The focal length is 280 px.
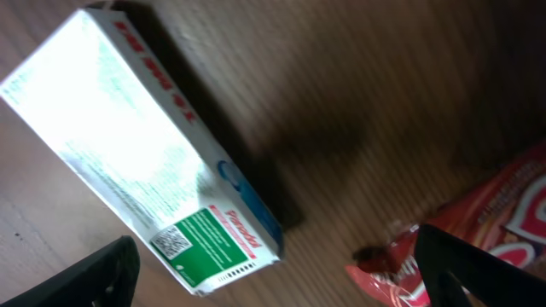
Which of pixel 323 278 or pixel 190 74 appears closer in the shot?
pixel 190 74

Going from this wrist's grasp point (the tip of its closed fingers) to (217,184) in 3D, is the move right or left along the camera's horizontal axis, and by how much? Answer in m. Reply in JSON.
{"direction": "left", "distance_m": 0.022}

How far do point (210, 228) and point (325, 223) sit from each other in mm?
57

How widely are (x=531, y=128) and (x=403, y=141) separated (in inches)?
1.97

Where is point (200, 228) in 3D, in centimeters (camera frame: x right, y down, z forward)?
(-3.2, 3.5, 12.6)

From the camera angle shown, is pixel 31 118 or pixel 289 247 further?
pixel 289 247

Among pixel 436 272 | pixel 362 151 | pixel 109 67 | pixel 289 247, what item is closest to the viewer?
pixel 436 272

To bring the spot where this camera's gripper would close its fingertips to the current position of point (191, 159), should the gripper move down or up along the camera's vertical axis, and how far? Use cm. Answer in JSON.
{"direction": "up", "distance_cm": 3.2}

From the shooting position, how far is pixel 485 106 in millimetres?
110

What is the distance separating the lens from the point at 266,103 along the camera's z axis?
4.66 inches

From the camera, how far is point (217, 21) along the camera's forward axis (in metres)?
0.11

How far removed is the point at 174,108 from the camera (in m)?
0.11

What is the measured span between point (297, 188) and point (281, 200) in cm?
1.0

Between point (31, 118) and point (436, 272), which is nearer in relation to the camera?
point (436, 272)

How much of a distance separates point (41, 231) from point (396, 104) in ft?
0.67

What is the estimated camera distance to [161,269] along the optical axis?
166mm

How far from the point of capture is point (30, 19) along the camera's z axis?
0.11m

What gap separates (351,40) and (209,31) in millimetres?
56

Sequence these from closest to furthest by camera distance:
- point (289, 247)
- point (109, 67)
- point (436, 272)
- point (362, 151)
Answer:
point (436, 272) → point (109, 67) → point (362, 151) → point (289, 247)

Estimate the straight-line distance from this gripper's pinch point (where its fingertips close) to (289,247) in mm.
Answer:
58

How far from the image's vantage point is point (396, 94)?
0.11 meters

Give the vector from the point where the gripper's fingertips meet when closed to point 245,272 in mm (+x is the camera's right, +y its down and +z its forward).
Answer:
(-12, 23, 38)

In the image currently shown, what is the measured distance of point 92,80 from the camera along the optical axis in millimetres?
103

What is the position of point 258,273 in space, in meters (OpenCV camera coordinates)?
(-0.007, 0.070, 0.159)

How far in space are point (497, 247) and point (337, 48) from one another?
106 mm

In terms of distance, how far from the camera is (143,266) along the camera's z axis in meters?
0.17

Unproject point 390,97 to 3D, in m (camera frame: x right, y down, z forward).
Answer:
(0.049, -0.022, 0.112)
